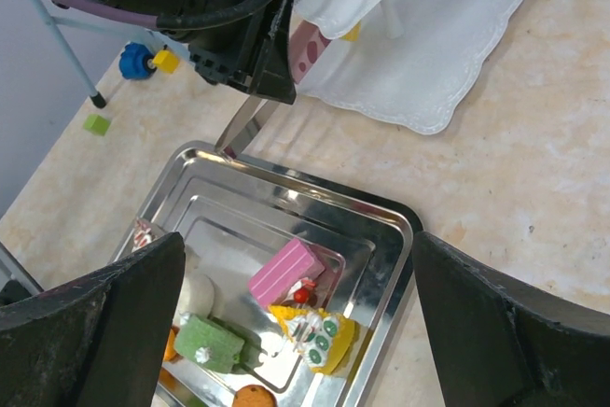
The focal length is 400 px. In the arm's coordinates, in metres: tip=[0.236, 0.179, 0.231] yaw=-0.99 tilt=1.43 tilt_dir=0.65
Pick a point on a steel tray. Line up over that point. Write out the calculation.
Steel tray: at (241, 203)
Spot straight below the gripper: (417, 341)
Error right in the image ~ -0.175 m
Error up in the image ~ 0.160 m
Image right, in the arm's axes = (cos(yaw), sin(yaw)) = (cos(-0.99), sin(-0.99)) = (0.549, -0.836)
Image up, in the arm's axes = (-sin(yaw), cos(yaw)) = (0.836, 0.549)
Move = error right * image right + error up * image up = -0.175 * (0.549, -0.836) + 0.160 * (0.836, 0.549) = (0.038, 0.234) m
New position = tip + move = (0.236, 0.179) + (0.038, 0.234) = (0.274, 0.413) m
Length of the move = sqrt(0.038**2 + 0.234**2) = 0.237 m
Lined up before moving (within 0.02 m)? 0.237 >= 0.02, so no
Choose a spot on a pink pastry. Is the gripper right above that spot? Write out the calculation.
Pink pastry: at (293, 266)
Spot straight below the gripper: (417, 341)
Error right in the image ~ -0.095 m
Error up in the image ~ 0.066 m
Image right, in the arm's axes = (cos(yaw), sin(yaw)) = (cos(-0.99), sin(-0.99)) = (0.549, -0.836)
Image up, in the arm's axes = (-sin(yaw), cos(yaw)) = (0.836, 0.549)
Move = error right * image right + error up * image up = -0.095 * (0.549, -0.836) + 0.066 * (0.836, 0.549) = (0.003, 0.116) m
New position = tip + move = (0.236, 0.179) + (0.003, 0.116) = (0.239, 0.295) m
Length of the move = sqrt(0.003**2 + 0.116**2) = 0.116 m
Lined up (within 0.02 m)? 0.116 >= 0.02, so no
